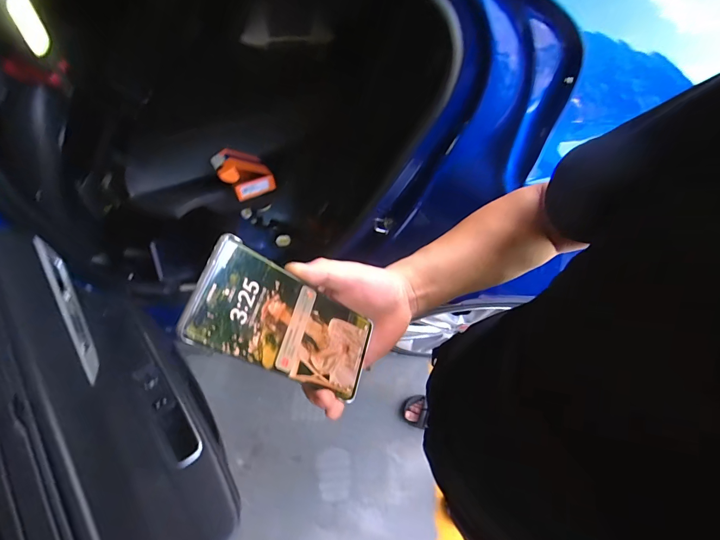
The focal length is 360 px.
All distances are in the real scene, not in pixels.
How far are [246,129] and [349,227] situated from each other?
1.775ft

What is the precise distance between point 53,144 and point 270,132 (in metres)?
0.67

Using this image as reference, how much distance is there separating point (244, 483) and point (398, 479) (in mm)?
537

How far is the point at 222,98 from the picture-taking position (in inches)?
52.80

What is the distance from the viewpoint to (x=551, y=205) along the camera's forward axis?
14.47 inches

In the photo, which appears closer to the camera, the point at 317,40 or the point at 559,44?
the point at 559,44

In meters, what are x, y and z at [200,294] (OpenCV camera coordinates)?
(-0.104, 0.016, 0.237)

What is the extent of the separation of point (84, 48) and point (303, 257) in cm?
87.1

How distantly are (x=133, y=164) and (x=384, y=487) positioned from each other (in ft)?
4.33

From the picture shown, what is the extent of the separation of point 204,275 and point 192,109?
134.4cm

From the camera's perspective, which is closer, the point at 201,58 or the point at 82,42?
the point at 82,42

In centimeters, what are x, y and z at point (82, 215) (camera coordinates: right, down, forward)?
(-87.1, -17.2, 114.6)

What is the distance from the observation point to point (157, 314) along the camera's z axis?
1212 mm

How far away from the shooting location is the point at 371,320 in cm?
34.8

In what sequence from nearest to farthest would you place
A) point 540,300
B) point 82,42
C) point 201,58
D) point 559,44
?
point 540,300 → point 559,44 → point 82,42 → point 201,58

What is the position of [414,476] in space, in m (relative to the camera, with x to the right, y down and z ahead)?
(0.195, 0.745, 1.315)

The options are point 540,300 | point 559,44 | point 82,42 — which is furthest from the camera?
point 82,42

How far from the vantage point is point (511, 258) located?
16.21 inches

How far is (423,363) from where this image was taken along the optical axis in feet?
4.73

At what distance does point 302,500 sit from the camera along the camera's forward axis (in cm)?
125.9

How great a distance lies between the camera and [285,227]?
4.103ft

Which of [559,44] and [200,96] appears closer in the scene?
[559,44]

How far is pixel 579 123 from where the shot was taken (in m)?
0.64
